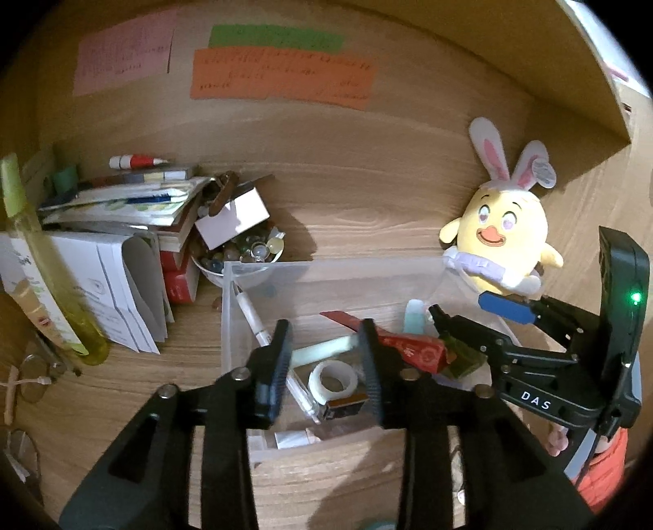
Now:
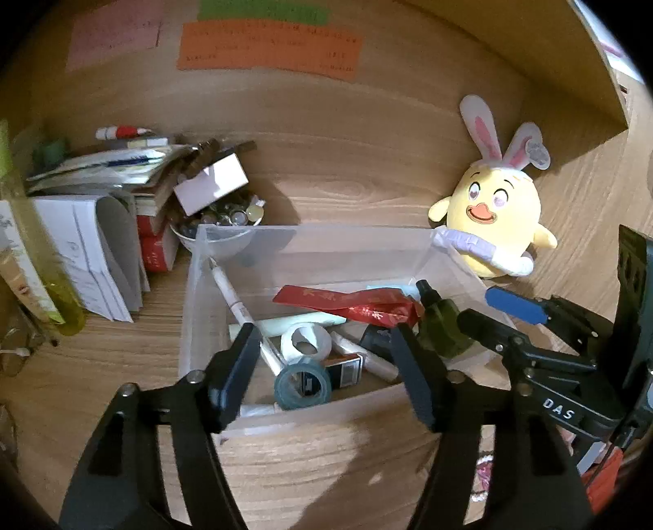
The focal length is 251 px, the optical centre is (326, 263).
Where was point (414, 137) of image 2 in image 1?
[426, 162]
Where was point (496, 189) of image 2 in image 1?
[504, 211]
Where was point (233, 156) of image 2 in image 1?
[253, 191]
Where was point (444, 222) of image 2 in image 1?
[454, 243]
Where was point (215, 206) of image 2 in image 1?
[236, 239]
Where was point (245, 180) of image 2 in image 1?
[266, 215]
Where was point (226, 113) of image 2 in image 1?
[242, 144]
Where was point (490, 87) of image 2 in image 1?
[497, 107]
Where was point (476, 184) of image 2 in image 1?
[485, 207]
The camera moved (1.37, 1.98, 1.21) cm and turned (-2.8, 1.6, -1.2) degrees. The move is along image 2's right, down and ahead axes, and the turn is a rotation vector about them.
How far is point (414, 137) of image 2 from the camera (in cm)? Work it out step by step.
Match in image 1: (426, 162)
Lens distortion: too large to triangulate
Depth ≈ 31.2 cm
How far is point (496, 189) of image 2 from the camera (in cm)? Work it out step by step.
Match in image 1: (504, 211)
Lens distortion: too large to triangulate
Depth ≈ 27.6 cm
